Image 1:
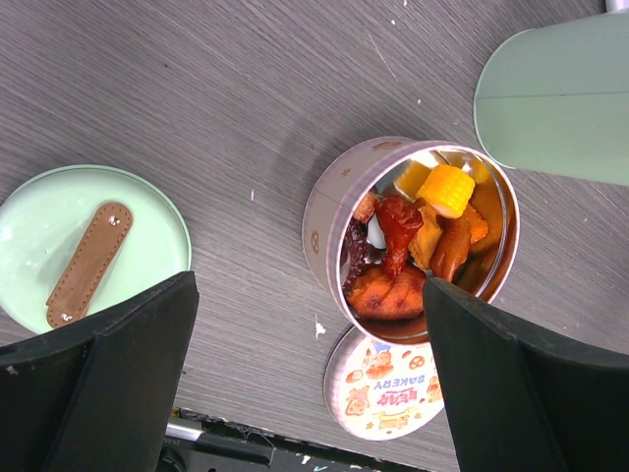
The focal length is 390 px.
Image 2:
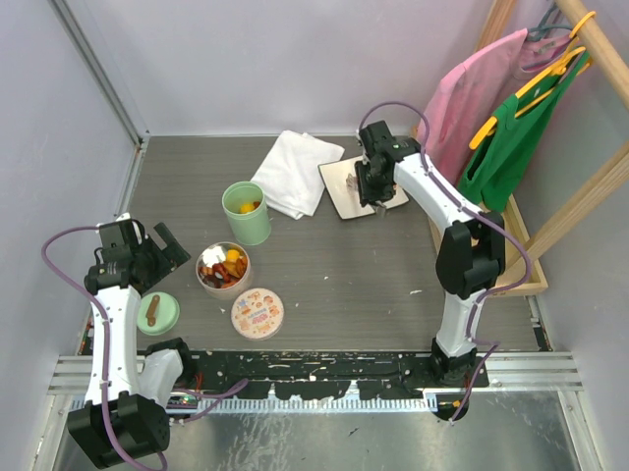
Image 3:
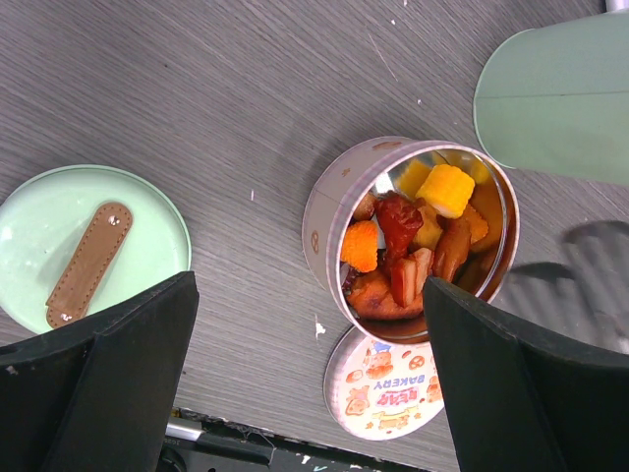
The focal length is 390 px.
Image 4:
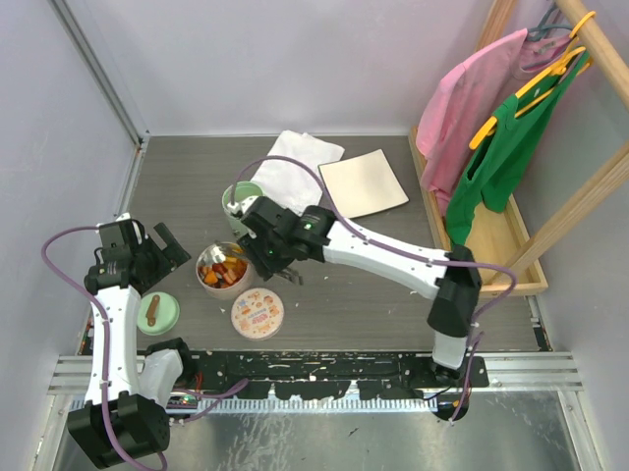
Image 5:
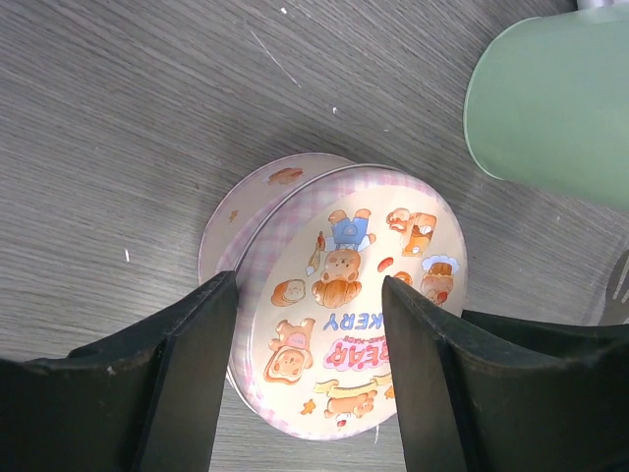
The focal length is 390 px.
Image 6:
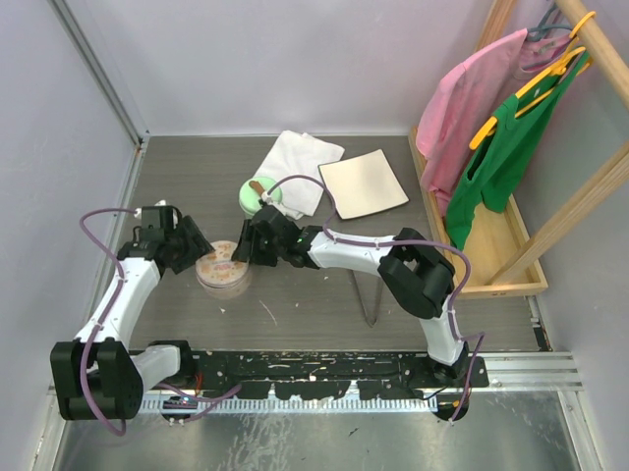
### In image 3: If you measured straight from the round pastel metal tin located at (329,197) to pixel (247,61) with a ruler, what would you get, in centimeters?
Around 9.7cm, point to point.

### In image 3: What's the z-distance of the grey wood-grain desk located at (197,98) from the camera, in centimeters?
That's 23.1cm.

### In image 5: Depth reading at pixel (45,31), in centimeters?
Around 16.1cm.

